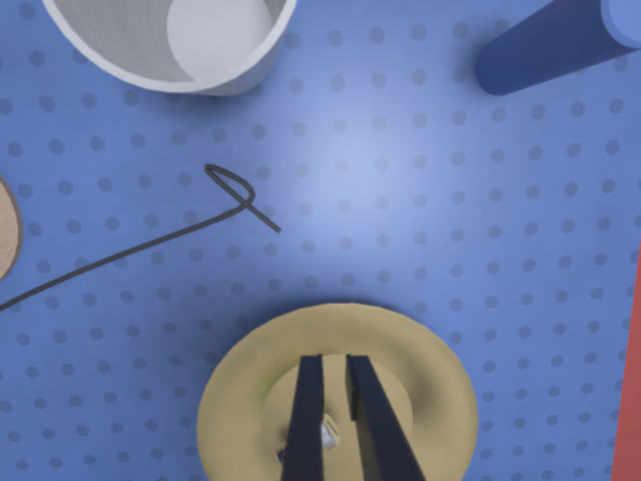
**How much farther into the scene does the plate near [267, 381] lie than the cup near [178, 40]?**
3.9 cm

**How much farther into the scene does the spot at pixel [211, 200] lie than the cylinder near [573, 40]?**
7.4 cm

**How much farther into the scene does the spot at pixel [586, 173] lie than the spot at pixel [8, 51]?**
2.9 cm

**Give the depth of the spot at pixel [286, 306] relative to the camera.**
21.6 cm

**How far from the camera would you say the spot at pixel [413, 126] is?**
19.8 cm

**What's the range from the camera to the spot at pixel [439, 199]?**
20.7 cm

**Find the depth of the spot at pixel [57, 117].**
18.7 cm

